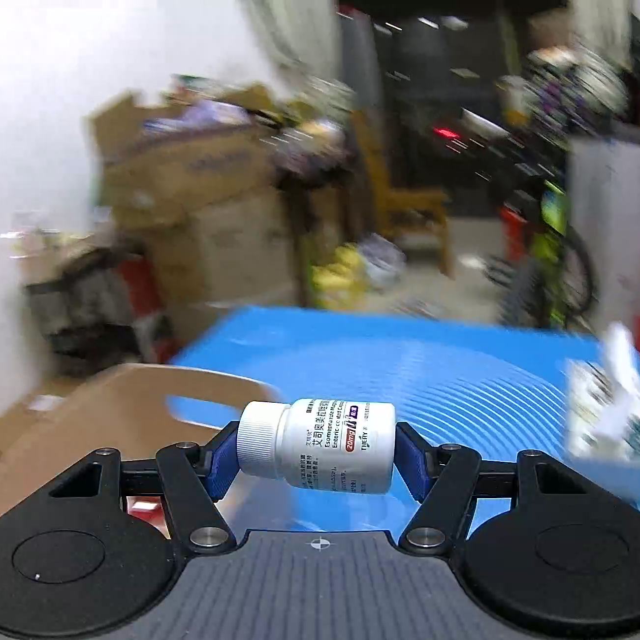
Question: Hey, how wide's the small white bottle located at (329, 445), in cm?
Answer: 3.1 centimeters

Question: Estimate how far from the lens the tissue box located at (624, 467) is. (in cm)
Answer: 20.6 centimeters

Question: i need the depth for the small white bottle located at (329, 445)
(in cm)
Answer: 11.6 centimeters

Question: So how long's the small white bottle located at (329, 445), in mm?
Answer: 53 millimeters

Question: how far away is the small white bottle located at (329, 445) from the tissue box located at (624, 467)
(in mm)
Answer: 264 millimeters

